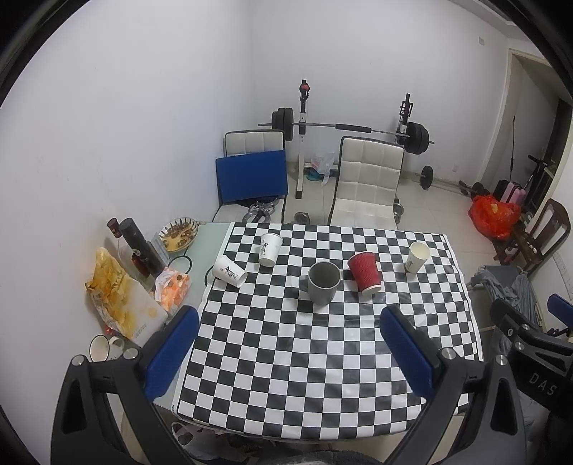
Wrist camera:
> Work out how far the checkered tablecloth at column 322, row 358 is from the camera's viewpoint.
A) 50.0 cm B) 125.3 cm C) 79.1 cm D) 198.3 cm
A
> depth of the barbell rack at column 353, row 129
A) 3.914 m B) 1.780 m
B
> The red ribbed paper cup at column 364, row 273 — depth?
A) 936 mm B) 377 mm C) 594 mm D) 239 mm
C
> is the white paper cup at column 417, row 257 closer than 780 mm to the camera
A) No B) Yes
B
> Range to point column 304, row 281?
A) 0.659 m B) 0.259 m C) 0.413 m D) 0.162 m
A
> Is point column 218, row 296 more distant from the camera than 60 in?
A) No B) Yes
A
